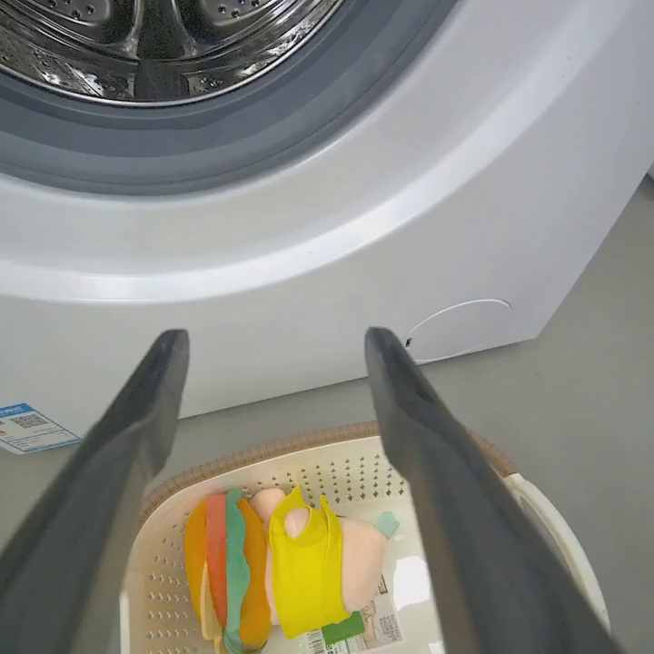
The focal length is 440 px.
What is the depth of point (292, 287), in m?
0.340
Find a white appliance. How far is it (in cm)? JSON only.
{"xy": [5, 207], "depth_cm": 26.6}
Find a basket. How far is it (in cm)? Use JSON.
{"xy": [329, 461], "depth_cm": 36.2}
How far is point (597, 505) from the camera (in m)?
0.422
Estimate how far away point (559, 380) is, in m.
0.498
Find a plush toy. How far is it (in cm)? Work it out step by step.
Position in the image: (284, 559)
Endpoints: (187, 572), (382, 567)
Size in pixels = sqrt((382 - 187)**2 + (572 - 567)**2) = 195 px
Physical size ~ 15.2 cm
Depth = focal length * physical size / size in pixels = 440 * 15.2 / 195 = 34.3 cm
